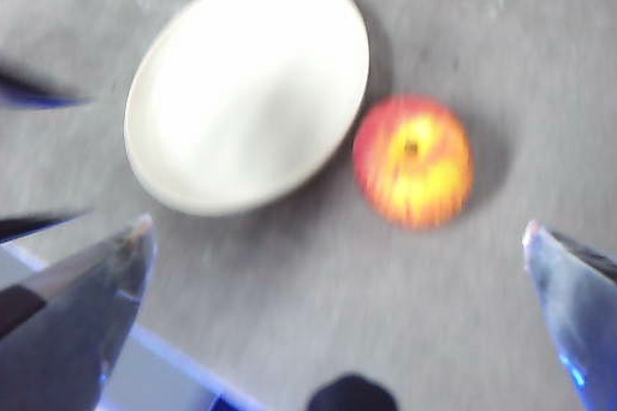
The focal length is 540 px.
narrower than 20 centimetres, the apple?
Yes.
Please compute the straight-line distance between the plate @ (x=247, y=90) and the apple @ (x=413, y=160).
18.8 centimetres.
